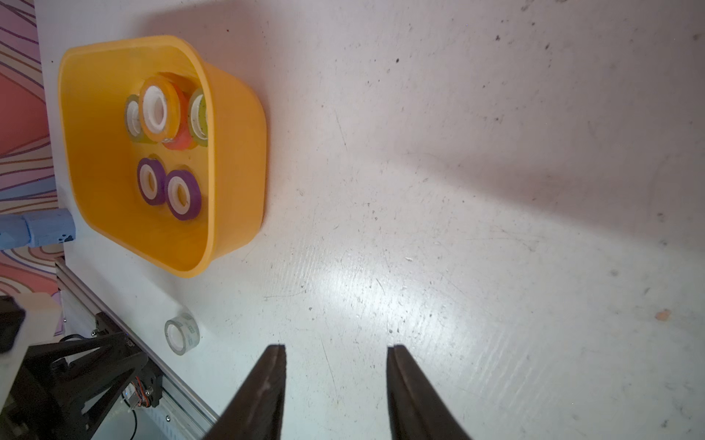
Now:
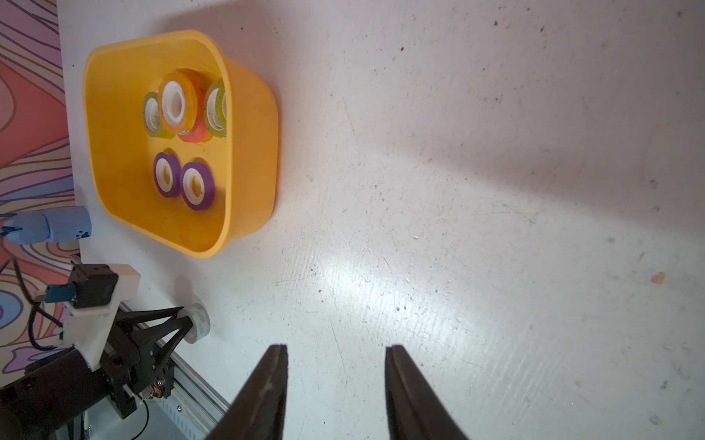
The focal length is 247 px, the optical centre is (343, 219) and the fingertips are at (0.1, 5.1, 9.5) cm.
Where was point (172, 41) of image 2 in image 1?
[149, 45]
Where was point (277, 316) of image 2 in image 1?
[266, 332]
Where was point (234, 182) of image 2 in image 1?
[217, 197]
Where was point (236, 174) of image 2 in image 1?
[219, 188]
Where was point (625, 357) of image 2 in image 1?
[625, 393]
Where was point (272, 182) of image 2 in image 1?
[260, 194]
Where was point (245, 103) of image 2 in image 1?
[228, 115]
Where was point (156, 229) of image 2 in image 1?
[139, 242]
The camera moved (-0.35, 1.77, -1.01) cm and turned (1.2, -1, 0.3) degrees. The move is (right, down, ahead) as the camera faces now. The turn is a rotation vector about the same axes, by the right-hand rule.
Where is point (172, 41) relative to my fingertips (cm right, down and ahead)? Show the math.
Same point in image 1: (149, 45)
Lens distortion: small, but non-square pixels can throw off triangulation
Depth by eye ≈ 19.3 cm
Right of the camera ≈ -13.4 cm
Down from the camera ≈ -13.0 cm
Offset = (right, down, depth) − fingertips = (-13.4, -13.0, 19.3) − (0.1, 5.1, 9.5) = (-13.5, -18.1, 9.8) cm
Would closing now pinch that exact spot? no
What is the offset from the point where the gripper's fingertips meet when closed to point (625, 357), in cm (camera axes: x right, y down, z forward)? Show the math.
Same point in image 1: (625, 393)
Lens distortion: small
Without the rotation = (625, 393) rotated by (-1.2, 1, -0.3) degrees = (641, 403)
Disparity in y = 403 − 357 = 46 px
Pixels from centre = 403 − 219 = 184 px
Depth = (focal length × move down − pixels from centre × move ahead) ÷ disparity = (247 × 1.77 − 184 × (-1.01)) ÷ 46 = (437.19 − (-185.84)) ÷ 46 = 623.03 ÷ 46 = 13.5 cm
Right of the camera ≈ 15.5 cm
Down from the camera ≈ 7.0 cm
Offset = (right, down, depth) − fingertips = (15.5, 7.0, 13.5) − (0.1, 5.1, 9.5) = (15.4, 1.9, 4.0) cm
Would closing now pinch that exact spot? no
